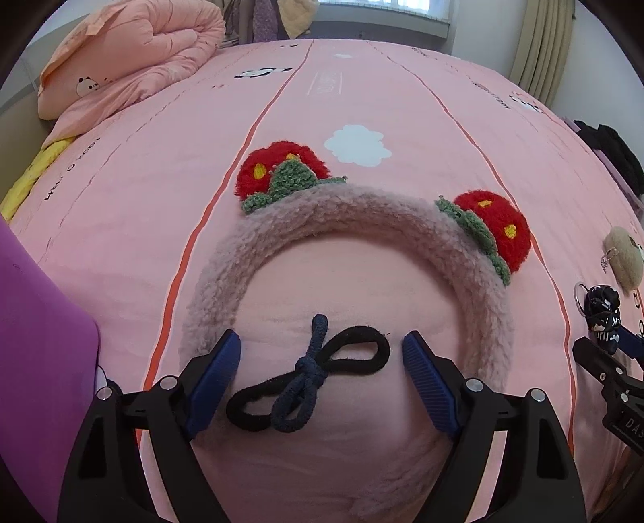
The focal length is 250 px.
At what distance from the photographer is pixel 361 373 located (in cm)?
10.0

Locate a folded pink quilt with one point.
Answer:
[129, 68]

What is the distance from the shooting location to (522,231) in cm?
10.9

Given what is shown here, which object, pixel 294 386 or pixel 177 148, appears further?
pixel 177 148

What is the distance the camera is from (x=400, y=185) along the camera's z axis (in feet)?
0.560

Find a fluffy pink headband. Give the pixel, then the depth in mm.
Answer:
[345,217], 128 mm

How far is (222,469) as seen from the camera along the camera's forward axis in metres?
0.074

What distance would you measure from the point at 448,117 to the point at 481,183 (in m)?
0.155

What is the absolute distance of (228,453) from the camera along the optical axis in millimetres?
79

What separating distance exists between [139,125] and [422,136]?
0.463 m

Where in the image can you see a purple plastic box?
[36,362]

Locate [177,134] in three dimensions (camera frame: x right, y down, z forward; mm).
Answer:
(-187, -174, 243)

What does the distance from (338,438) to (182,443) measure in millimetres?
64

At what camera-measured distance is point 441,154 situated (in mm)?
200

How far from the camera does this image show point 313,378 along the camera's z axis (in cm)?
9.3

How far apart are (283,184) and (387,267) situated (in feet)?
0.227

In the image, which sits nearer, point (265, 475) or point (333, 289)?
point (265, 475)

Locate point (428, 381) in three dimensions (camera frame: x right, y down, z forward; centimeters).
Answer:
(4.0, 4.2, 8.0)

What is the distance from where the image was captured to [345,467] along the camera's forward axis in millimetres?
78

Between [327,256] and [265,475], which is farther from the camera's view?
[327,256]
